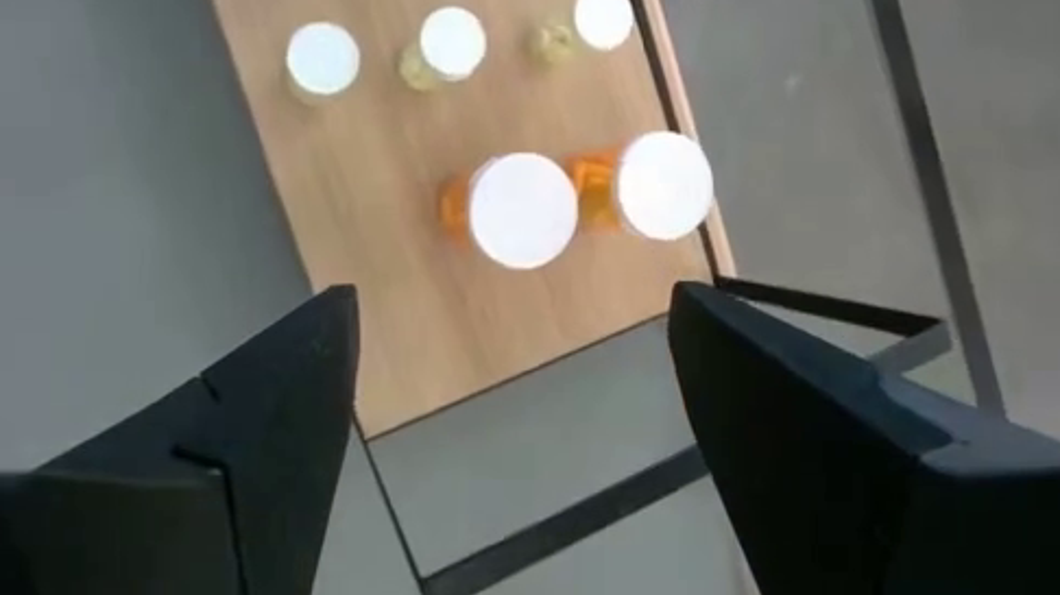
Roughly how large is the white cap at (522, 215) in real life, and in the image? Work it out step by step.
Actual span ≈ 4.5 cm
Edges: (522, 153), (522, 269)
Span in the image = 269 - 153 = 116 px
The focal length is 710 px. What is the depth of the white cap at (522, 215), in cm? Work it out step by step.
Distance from the camera = focal length × actual span / span in the image = 710 × 4.5 / 116 = 27.5 cm
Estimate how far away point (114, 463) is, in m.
0.06
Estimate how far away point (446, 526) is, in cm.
38.2
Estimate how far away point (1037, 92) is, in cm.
158.4
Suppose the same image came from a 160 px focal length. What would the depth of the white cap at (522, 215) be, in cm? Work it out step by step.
Distance from the camera = focal length × actual span / span in the image = 160 × 4.5 / 116 = 6.2 cm
